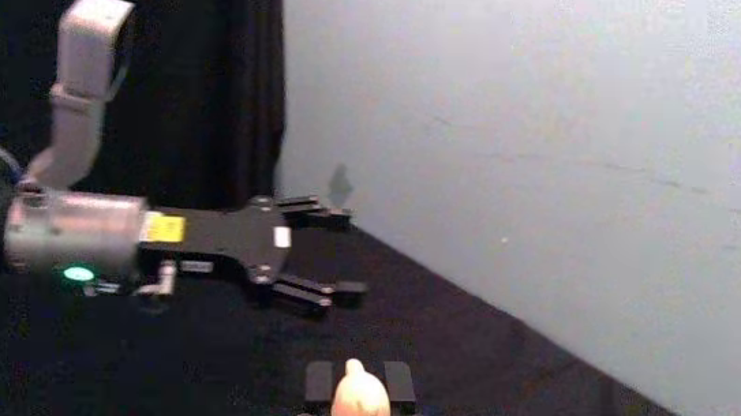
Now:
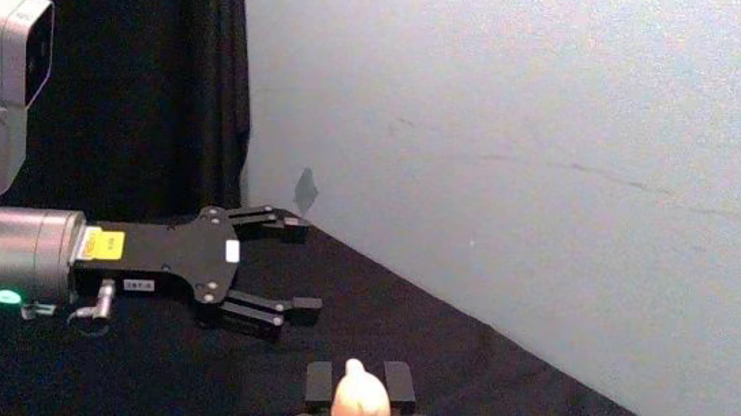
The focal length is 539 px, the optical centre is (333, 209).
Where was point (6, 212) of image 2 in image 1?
[80, 196]
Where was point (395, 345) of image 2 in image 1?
[428, 335]
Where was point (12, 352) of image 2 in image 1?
[69, 330]
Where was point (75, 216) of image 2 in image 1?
[141, 201]
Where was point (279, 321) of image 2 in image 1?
[326, 302]
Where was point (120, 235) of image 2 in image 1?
[179, 220]
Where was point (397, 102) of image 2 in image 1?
[434, 101]
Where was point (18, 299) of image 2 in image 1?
[89, 276]
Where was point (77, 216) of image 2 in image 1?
[142, 201]
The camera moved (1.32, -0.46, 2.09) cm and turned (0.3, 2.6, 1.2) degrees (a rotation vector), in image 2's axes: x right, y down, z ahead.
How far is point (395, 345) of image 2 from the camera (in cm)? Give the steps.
Match in image 1: (428, 335)
Lens distortion: small
Without the rotation = (428, 335) rotated by (-0.3, -2.6, -1.2) degrees = (406, 335)
Parallax in x = 406 - 395 = 11 px
Pixels from centre = 406 - 333 = 73 px
Depth = (focal length * move right - pixels from centre * move ahead) / parallax = (539 * 1.32 - 73 * 2.09) / 11 = (711.48 - 152.57) / 11 = 558.91 / 11 = 50.8 cm
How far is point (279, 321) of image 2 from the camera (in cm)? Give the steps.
Match in image 1: (326, 302)
Lens distortion: small
Without the rotation = (326, 302) rotated by (-0.3, -2.6, -1.2) degrees = (303, 305)
Parallax in x = 303 - 279 = 24 px
Pixels from centre = 303 - 333 = -30 px
Depth = (focal length * move right - pixels from centre * move ahead) / parallax = (539 * 1.32 - (-30) * 2.09) / 24 = (711.48 - (-62.7)) / 24 = 774.18 / 24 = 32.3 cm
